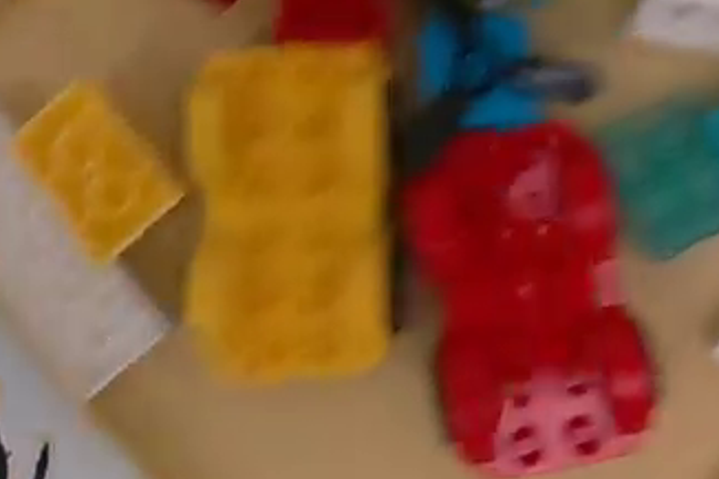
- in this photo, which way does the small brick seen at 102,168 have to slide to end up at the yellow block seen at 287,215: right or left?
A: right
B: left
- A
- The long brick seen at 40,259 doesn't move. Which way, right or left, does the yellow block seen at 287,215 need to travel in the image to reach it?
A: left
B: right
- A
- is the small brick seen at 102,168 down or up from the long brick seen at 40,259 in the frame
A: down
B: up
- B
